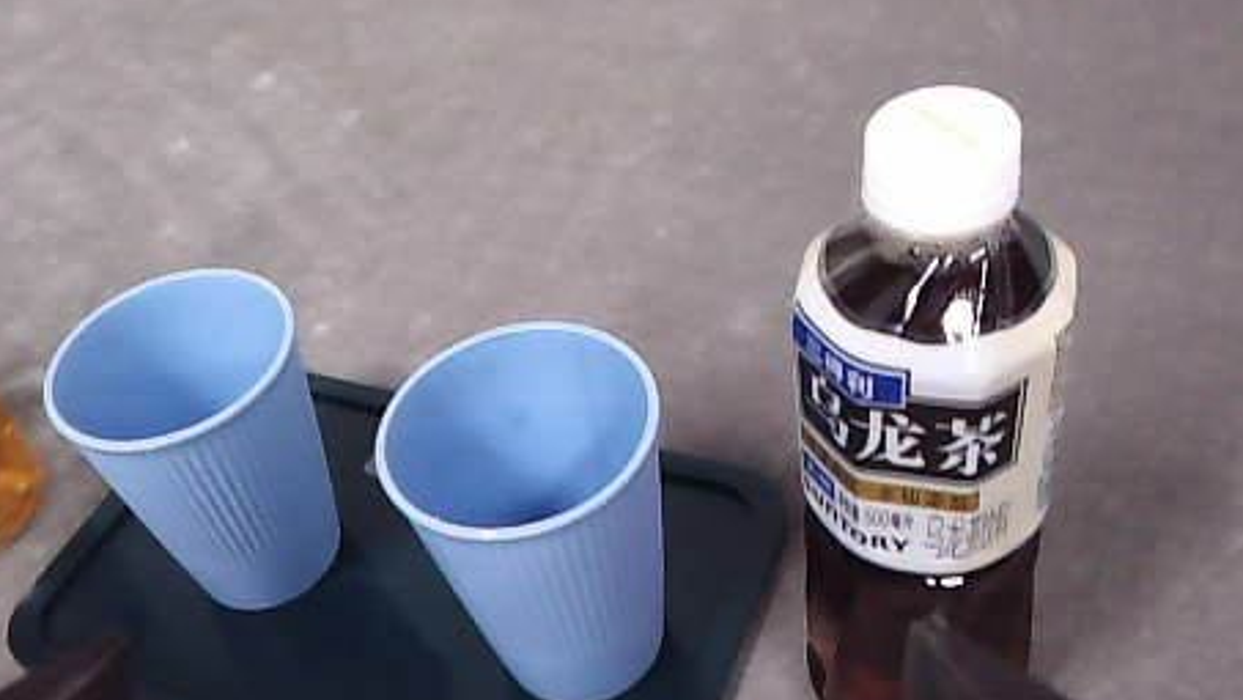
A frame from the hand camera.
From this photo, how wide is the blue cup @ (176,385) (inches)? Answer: roughly 2.9 inches
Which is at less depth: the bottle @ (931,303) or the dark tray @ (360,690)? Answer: the bottle
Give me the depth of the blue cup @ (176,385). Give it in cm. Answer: roughly 44.5 centimeters
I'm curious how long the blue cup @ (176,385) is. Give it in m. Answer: roughly 0.119 meters
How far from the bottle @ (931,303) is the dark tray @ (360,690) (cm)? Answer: roughly 24.8 centimeters
